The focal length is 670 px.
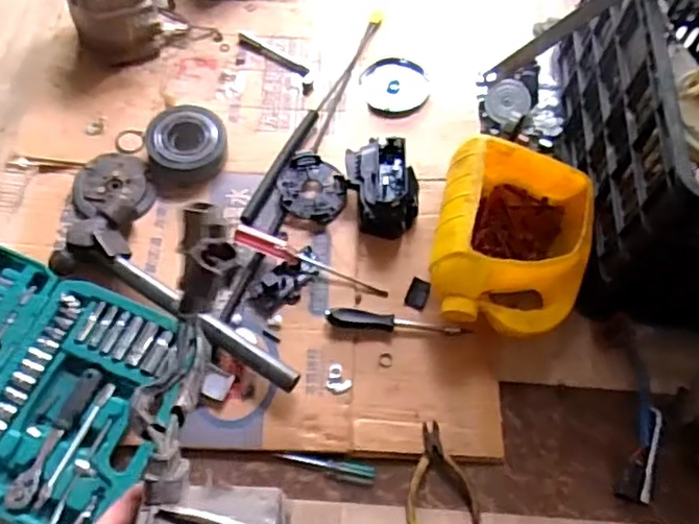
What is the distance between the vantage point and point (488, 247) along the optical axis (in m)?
0.83

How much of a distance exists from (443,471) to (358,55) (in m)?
0.62

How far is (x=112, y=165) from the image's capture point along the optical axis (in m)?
0.90

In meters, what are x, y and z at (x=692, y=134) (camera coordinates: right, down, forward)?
(0.342, -0.128, 0.672)

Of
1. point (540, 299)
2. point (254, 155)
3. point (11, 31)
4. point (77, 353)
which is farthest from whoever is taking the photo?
point (11, 31)

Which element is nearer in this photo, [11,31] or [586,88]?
[586,88]

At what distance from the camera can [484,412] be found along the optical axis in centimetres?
77.9

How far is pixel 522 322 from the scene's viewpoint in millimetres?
782

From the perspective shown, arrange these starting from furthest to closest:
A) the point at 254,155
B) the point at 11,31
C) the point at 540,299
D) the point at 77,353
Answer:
1. the point at 11,31
2. the point at 254,155
3. the point at 540,299
4. the point at 77,353

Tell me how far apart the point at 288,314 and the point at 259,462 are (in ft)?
0.57

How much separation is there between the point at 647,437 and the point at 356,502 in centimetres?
34.2

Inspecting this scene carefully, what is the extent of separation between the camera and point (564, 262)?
0.79 m

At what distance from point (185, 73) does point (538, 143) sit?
1.738ft

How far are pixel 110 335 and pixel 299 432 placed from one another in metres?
0.24

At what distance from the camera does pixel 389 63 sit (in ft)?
3.33

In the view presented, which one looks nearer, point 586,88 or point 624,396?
point 624,396

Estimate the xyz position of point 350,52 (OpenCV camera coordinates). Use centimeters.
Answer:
(0.1, -31.9, 102.7)

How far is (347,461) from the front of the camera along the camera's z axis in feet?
2.46

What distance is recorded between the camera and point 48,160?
0.91 m

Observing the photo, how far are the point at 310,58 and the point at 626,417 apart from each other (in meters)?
0.66

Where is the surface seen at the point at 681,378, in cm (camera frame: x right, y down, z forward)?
(40.7, 14.3, 82.5)

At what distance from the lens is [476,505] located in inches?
28.78

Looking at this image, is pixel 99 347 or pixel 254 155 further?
pixel 254 155
